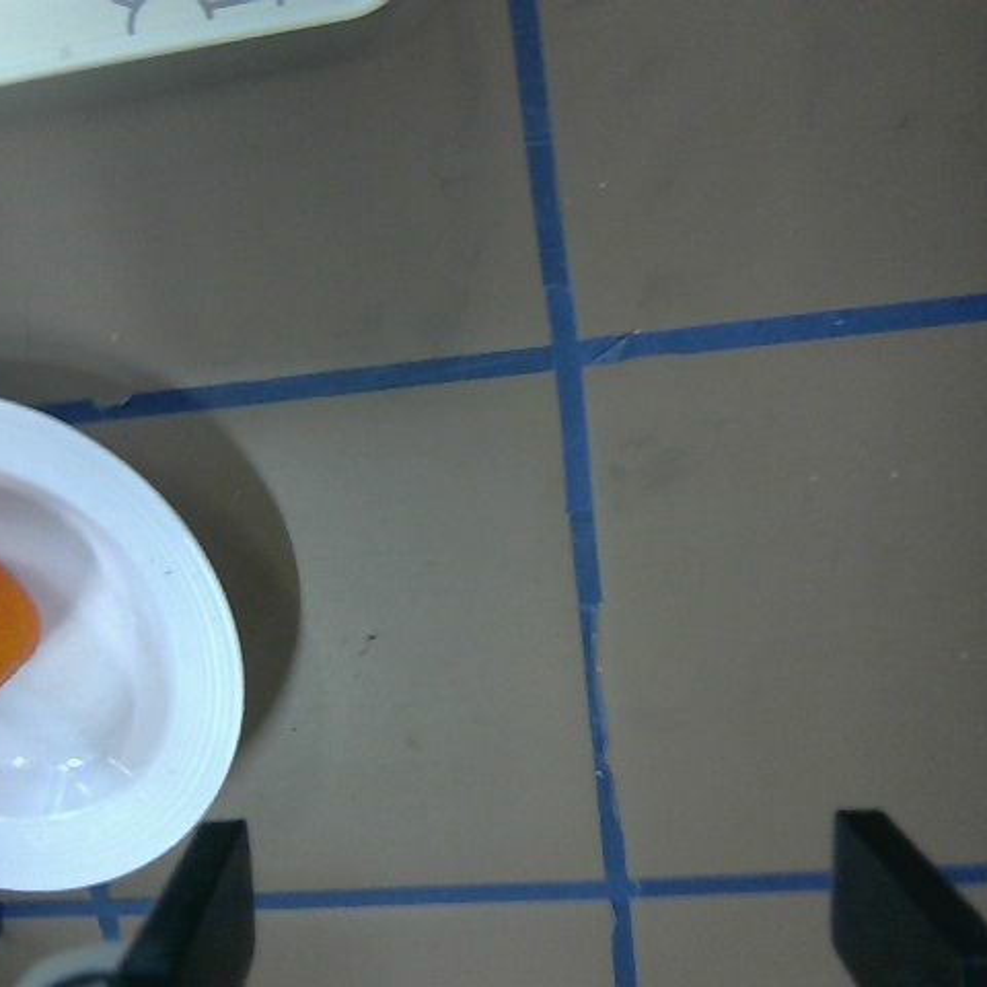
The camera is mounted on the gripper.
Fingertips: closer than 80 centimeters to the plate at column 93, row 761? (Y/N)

Y.

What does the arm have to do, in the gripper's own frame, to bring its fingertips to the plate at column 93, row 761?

Left: 17.6 centimeters, down: 8.9 centimeters and forward: 25.2 centimeters.

